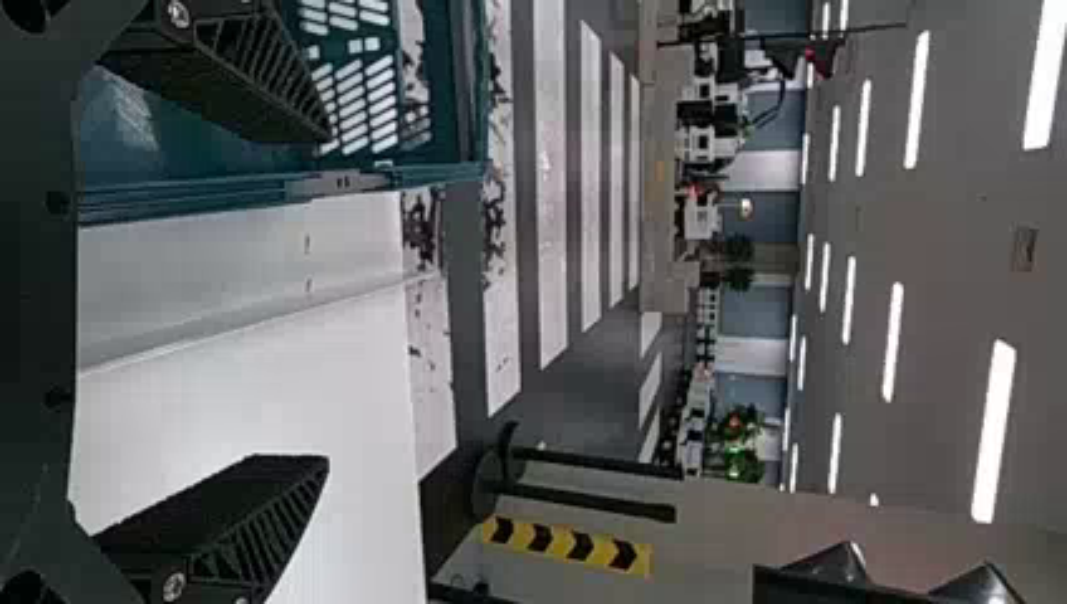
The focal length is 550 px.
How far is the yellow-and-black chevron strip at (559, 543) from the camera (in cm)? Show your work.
Real span: about 76.7 cm
Edges: (484, 528), (649, 562)
Span in pixels = sqrt((649 - 484)^2 + (562 - 528)^2) = 168 px
Distance from the camera = focal length * real span / span in pixels = 550 * 76.7 / 168 = 251.1 cm
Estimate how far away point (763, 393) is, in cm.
1383.6
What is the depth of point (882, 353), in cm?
598.2
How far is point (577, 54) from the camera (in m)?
3.708
